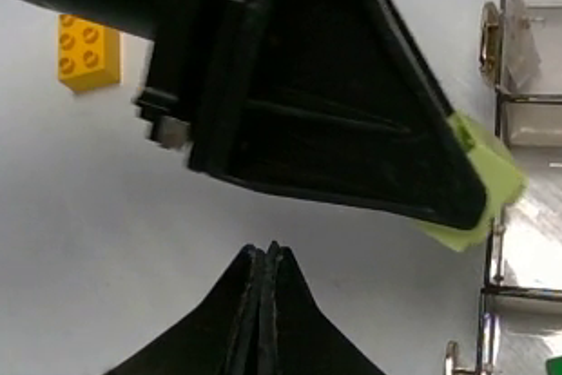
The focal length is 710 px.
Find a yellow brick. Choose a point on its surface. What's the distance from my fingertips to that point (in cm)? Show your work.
Where the fingertips would meet: at (267, 263), depth ≈ 14.9 cm
Yellow brick: at (89, 46), depth ≈ 41.9 cm
Ahead = object depth - fingertip depth = 41.9 - 14.9 = 27.0 cm
Right of the fingertips ≈ -11.7 cm
Down from the fingertips ≈ -9.8 cm
Total distance = sqrt(ahead^2 + right^2 + down^2) = sqrt(27.0^2 + (-11.7)^2 + (-9.8)^2) = 31.0 cm
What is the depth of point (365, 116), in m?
0.194
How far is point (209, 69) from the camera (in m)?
0.184
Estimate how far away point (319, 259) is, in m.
0.359
